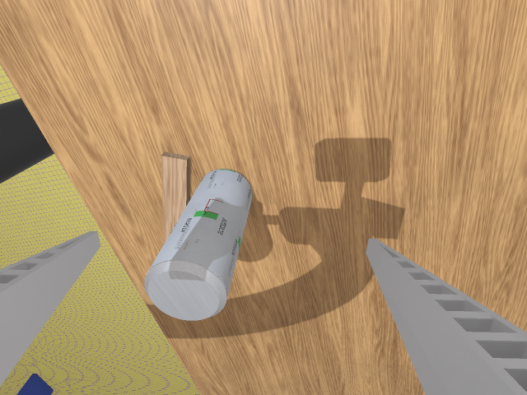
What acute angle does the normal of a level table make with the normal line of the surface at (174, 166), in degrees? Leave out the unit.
0
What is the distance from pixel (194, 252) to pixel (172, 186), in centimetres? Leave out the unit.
12.7
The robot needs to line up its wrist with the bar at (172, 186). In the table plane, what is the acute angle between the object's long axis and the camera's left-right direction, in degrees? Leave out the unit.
82
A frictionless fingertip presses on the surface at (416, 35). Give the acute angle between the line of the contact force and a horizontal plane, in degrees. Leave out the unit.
90
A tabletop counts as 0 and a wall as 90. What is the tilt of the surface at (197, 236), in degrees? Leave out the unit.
90
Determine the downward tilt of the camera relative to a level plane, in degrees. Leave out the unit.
59
